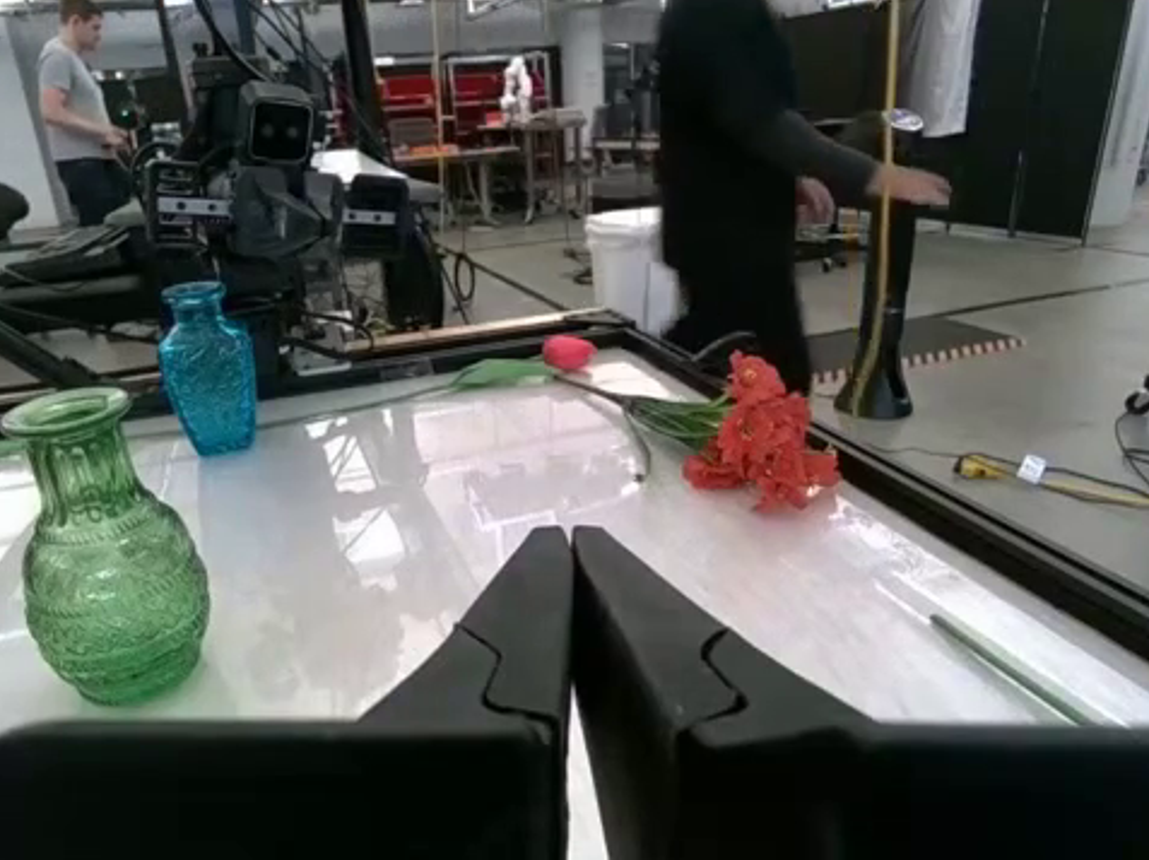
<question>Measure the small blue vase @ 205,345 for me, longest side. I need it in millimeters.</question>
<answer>Approximately 129 millimeters</answer>
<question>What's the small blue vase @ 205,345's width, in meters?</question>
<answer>Approximately 0.064 meters</answer>
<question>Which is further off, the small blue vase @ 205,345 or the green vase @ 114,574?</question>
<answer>The small blue vase</answer>
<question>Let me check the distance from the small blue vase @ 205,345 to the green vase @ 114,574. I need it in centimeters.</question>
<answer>Approximately 28.8 centimeters</answer>
